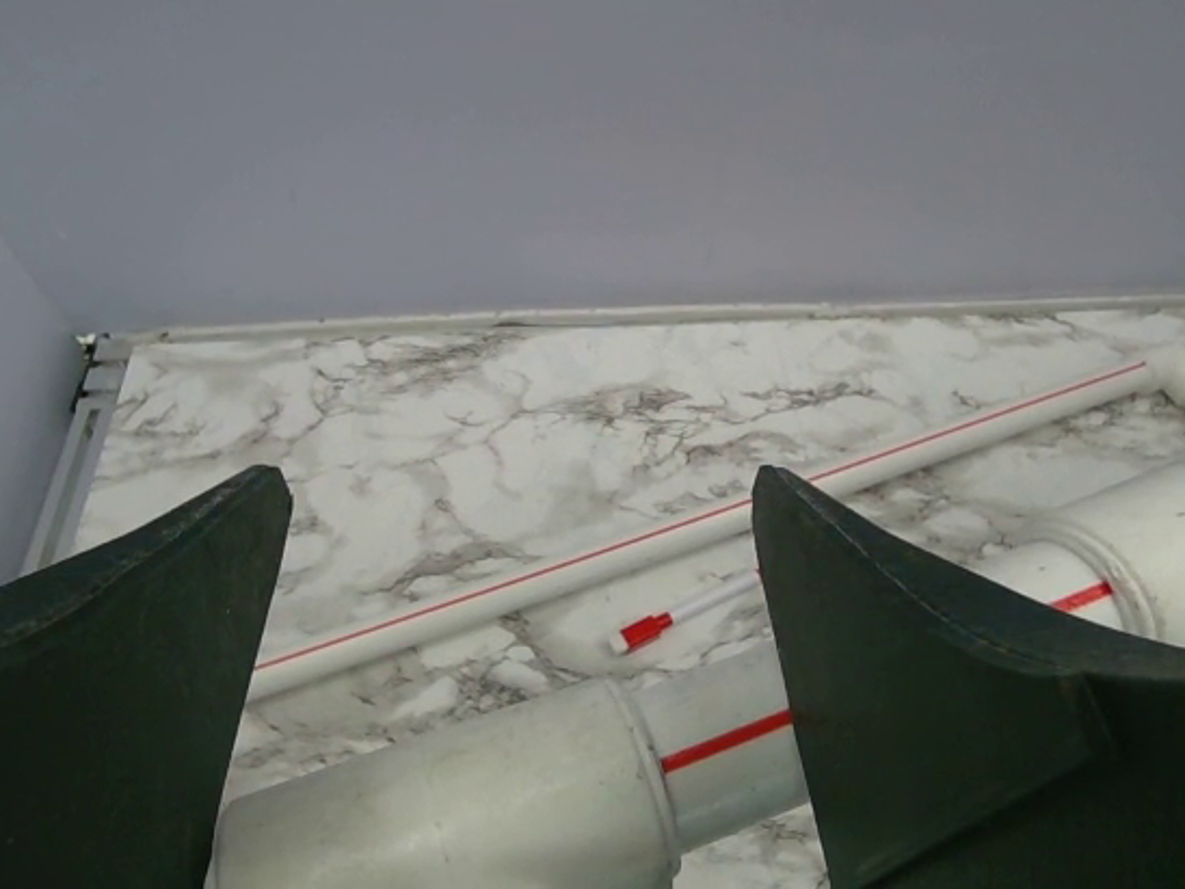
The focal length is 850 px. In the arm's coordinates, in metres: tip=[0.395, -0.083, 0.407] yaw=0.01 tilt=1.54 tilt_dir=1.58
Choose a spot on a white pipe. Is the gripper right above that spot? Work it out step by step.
White pipe: at (375, 639)
Going straight down, the gripper lands at: (524, 862)
Error right in the image: about -0.096 m
Error up in the image: about 0.122 m
Image right, in the arm's axes = (cos(yaw), sin(yaw)) = (cos(0.01), sin(0.01)) = (1.000, 0.010)
Image up, in the arm's axes = (-sin(yaw), cos(yaw)) = (-0.010, 1.000)
Move = error right * image right + error up * image up = -0.096 * (1.000, 0.010) + 0.122 * (-0.010, 1.000) = (-0.097, 0.121) m
Goal = tip + move = (0.395, -0.083) + (-0.097, 0.121) = (0.298, 0.038) m
Distance to move = sqrt((-0.097)^2 + 0.121^2) = 0.155 m
Lined up (within 0.02 m)? 0.155 >= 0.02, so no
